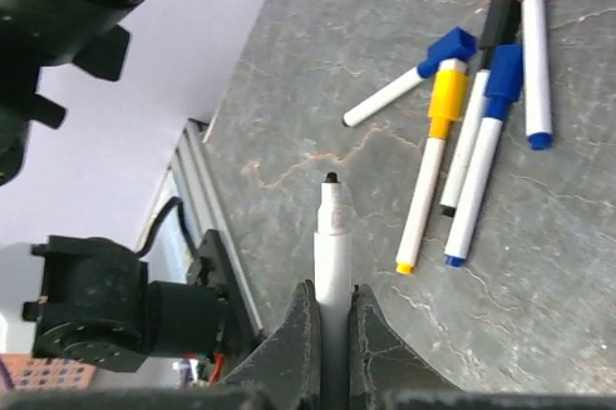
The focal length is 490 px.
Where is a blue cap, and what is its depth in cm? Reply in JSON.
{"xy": [458, 44], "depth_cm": 24.5}
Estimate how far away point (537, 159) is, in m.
0.213
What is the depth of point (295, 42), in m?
0.422
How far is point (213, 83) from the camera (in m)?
0.594
